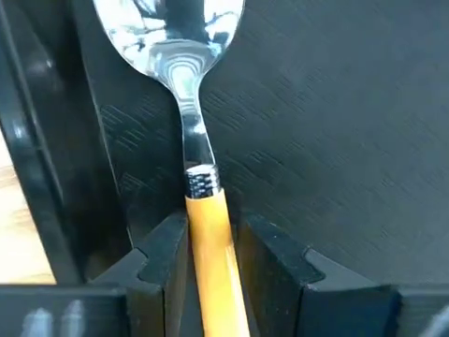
the spoon located at (184, 112) separation from fingertips - 41 millimetres
